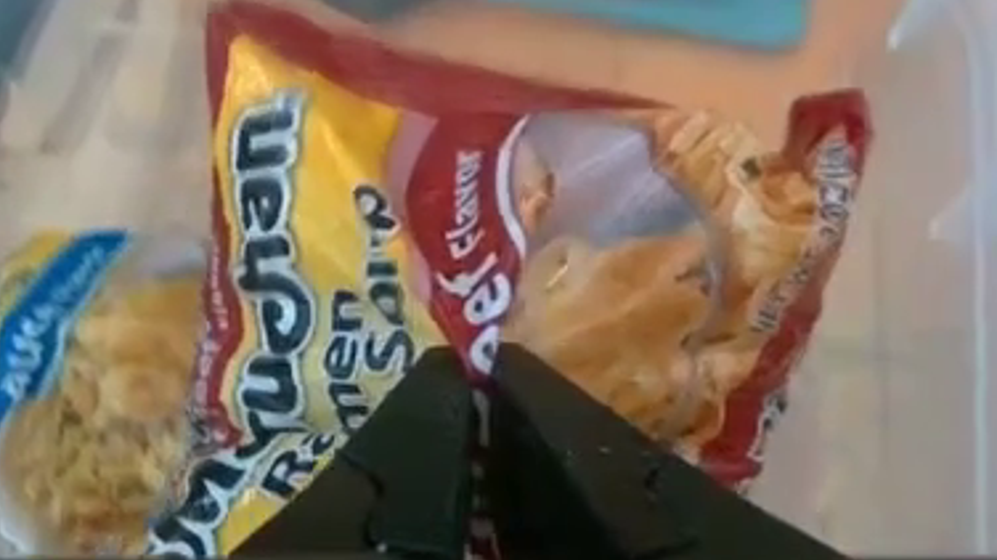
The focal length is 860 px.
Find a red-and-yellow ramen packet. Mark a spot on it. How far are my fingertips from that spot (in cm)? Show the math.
Where the fingertips would meet: at (482, 384), depth ≈ 11.0 cm
Red-and-yellow ramen packet: at (465, 208), depth ≈ 11.7 cm
Ahead = object depth - fingertip depth = 11.7 - 11.0 = 0.7 cm
Right of the fingertips ≈ -0.2 cm
Down from the fingertips ≈ -2.3 cm
Straight-line distance = √(ahead² + right² + down²) = √(0.7² + (-0.2)² + (-2.3)²) = 2.4 cm
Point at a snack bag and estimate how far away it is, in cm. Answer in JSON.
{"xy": [30, 460], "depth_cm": 17.0}
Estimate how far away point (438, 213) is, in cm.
11.7
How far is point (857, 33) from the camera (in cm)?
28.2
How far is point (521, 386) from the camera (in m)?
0.091
